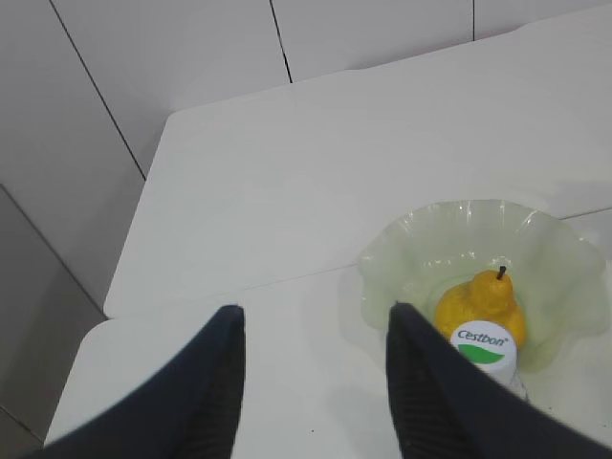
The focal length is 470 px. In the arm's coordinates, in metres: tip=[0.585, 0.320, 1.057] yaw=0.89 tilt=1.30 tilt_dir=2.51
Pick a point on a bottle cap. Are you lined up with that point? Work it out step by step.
Bottle cap: at (483, 345)
Where the gripper would land, going straight down: below the picture
Gap right in the picture ~ 0.069 m
Gap up in the picture ~ 0.075 m
Picture right, in the arm's axes = (cos(yaw), sin(yaw)) = (cos(0.89), sin(0.89)) = (0.629, 0.777)
Picture up, in the arm's axes = (-sin(yaw), cos(yaw)) = (-0.777, 0.629)
Move = gap right * picture right + gap up * picture up = 0.069 * (0.629, 0.777) + 0.075 * (-0.777, 0.629) = (-0.015, 0.101) m
Target = tip + move = (0.585, 0.320) + (-0.015, 0.101) = (0.570, 0.421) m
Distance to move = sqrt((-0.015)**2 + 0.101**2) = 0.102 m
Lined up (within 0.02 m)? 0.102 >= 0.02, so no
